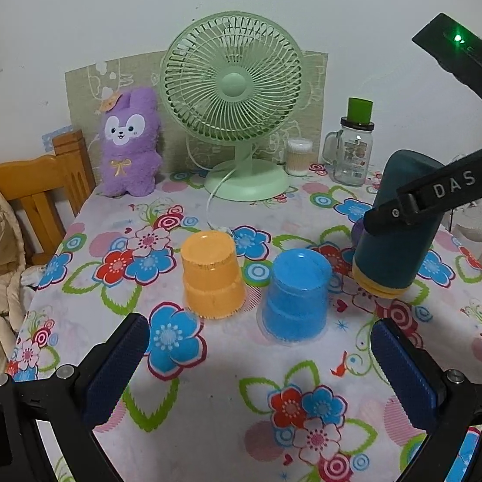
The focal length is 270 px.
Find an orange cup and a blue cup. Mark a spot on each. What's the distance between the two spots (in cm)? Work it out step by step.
Orange cup: at (212, 274), depth: about 23.8 cm
Blue cup: at (297, 296), depth: about 21.6 cm
Difference in the image plane: about 7.5 cm
Depth difference = 23.8 - 21.6 = 2.2 cm
Straight-line distance = sqrt(difference in the image plane^2 + depth difference^2) = sqrt(7.5^2 + 2.2^2) = 7.8 cm
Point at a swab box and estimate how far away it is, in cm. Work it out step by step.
Location: (299, 157)
Opposite edges: (300, 137), (300, 176)
Apparent span = 176 - 137 = 39 px
Actual span: about 8.6 cm
Distance = focal length * actual span / apparent span = 270 * 8.6 / 39 = 59.5 cm
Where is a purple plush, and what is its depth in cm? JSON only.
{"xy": [129, 144], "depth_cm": 44.5}
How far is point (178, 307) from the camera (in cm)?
28.9
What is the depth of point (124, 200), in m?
0.49
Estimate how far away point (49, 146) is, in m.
0.47
